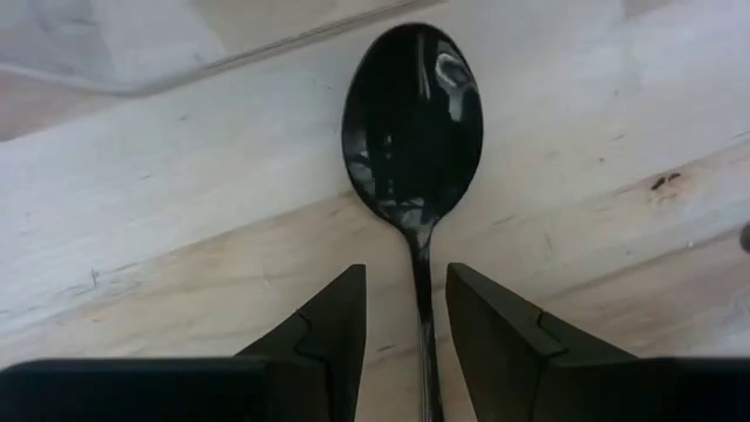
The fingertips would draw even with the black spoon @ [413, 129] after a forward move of 0.2 in.
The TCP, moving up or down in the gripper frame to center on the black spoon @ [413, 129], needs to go 1.7 in up.
